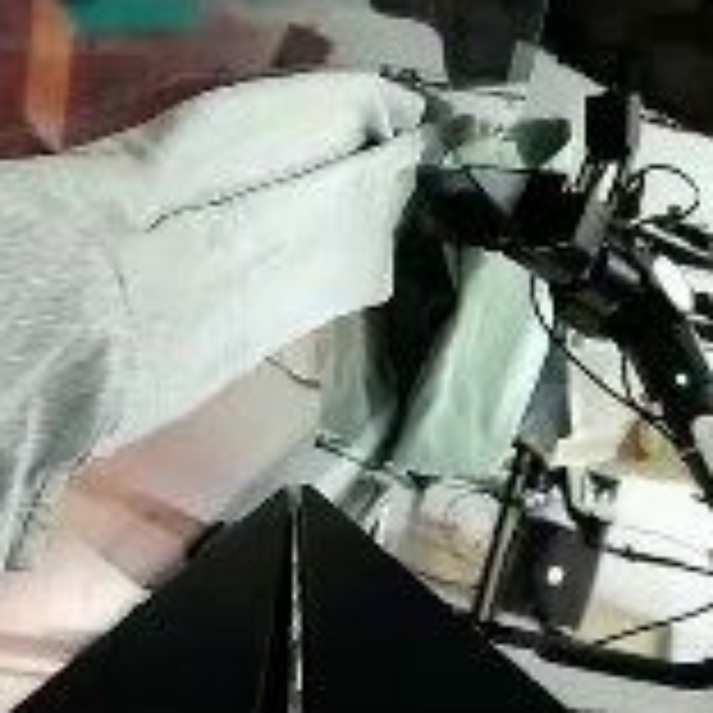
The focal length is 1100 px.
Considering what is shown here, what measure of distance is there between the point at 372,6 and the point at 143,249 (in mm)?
279

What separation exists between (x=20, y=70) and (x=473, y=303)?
669 millimetres

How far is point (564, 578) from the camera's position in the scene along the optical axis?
12.383 feet

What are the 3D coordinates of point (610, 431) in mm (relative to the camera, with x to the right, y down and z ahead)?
(552, 165, 2434)

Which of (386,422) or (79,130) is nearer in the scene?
(79,130)

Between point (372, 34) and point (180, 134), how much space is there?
24.3 cm

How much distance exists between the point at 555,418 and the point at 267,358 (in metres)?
1.89

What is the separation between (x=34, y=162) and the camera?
33.8 centimetres

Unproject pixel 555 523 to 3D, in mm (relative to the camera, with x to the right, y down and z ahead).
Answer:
(655, 552, 3669)

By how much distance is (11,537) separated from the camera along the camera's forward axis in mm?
371

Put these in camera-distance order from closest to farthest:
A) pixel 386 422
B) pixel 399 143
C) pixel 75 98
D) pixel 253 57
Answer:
1. pixel 75 98
2. pixel 253 57
3. pixel 399 143
4. pixel 386 422

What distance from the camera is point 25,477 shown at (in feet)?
1.23

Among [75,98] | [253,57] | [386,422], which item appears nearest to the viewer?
[75,98]

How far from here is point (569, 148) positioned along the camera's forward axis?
3.375 ft

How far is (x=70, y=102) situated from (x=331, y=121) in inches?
10.16

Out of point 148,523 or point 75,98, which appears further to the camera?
point 148,523

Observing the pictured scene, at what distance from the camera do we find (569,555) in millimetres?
3706

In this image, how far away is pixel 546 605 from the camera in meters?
3.91

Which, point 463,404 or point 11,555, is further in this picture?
point 463,404

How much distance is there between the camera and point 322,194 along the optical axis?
0.61 meters

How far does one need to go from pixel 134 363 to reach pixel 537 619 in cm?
374.8

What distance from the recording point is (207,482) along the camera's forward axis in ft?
2.09

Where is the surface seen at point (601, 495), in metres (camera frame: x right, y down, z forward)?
(0.626, 0.359, 2.861)
